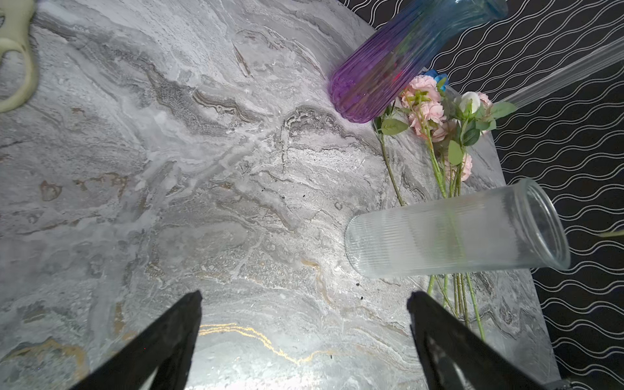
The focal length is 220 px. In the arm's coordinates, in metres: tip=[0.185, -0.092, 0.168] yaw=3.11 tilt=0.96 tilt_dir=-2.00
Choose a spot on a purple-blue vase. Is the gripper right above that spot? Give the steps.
Purple-blue vase: at (378, 71)
Where the gripper would land: (228, 292)
Gap right in the image ≈ 0.154 m
Gap up in the image ≈ 0.270 m
Image right, in the arm's axes = (cos(yaw), sin(yaw)) = (cos(3.11), sin(3.11)) = (-1.000, 0.032)
Image up, in the arm's axes = (-sin(yaw), cos(yaw)) = (-0.032, -1.000)
Move = gap right × image right + gap up × image up = 0.154 × (-1.000, 0.032) + 0.270 × (-0.032, -1.000) = (-0.163, -0.265) m
Goal = tip + move = (0.185, -0.092) + (-0.163, -0.265) = (0.022, -0.357) m
Length of the move = √((-0.163)² + (-0.265)²) = 0.311 m
Lined up (within 0.02 m)? 0.311 ≥ 0.02, so no
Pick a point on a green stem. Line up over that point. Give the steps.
Green stem: at (471, 289)
Where the gripper would land: (228, 292)
Gap right in the image ≈ 0.416 m
Gap up in the image ≈ -0.005 m
Image right, in the arm's axes = (cos(yaw), sin(yaw)) = (cos(3.11), sin(3.11)) = (-1.000, 0.032)
Image up, in the arm's axes = (-sin(yaw), cos(yaw)) = (-0.032, -1.000)
Move = gap right × image right + gap up × image up = 0.416 × (-1.000, 0.032) + (-0.005) × (-0.032, -1.000) = (-0.416, 0.018) m
Goal = tip + move = (0.185, -0.092) + (-0.416, 0.018) = (-0.231, -0.074) m
Length of the move = √((-0.416)² + 0.018²) = 0.416 m
Already lined up (within 0.02 m)? 0.416 ≥ 0.02, so no
